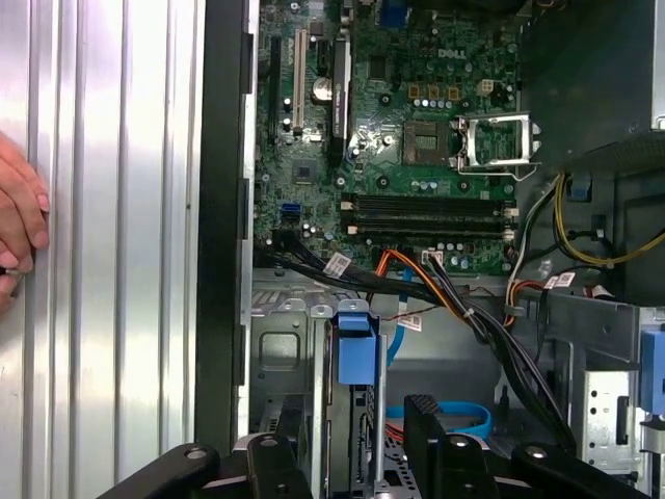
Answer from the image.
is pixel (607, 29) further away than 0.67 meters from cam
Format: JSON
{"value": false}

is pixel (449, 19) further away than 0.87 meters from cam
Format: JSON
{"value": false}

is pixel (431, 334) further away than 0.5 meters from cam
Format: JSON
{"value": false}

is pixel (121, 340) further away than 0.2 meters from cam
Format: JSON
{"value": true}

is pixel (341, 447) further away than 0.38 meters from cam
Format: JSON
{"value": false}

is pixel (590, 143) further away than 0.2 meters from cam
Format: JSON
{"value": true}

